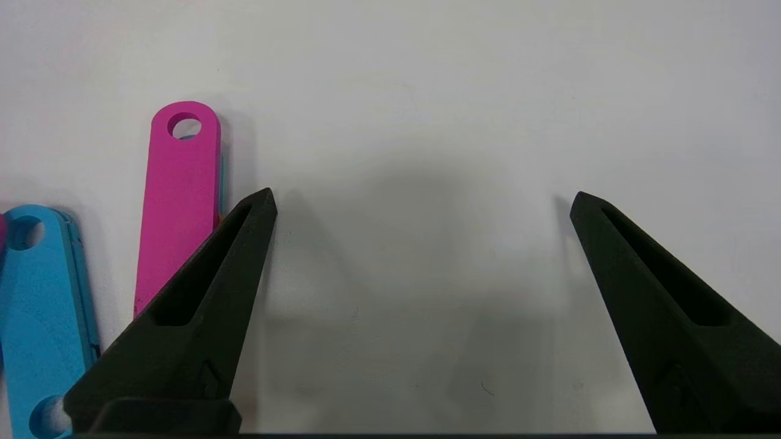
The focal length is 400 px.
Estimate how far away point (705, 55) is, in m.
0.152
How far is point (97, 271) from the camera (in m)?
0.106
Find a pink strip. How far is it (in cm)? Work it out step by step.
Position in the image: (183, 165)
Opposite edges: (143, 206), (218, 213)
Apparent size = sqrt((218 - 143)^2 + (213 - 206)^2) = 75 px
Actual size ≈ 2.0 cm
Distance from the camera = focal length * actual size / apparent size = 400 * 2.0 / 75 = 10.7 cm
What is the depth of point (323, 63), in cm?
13.1
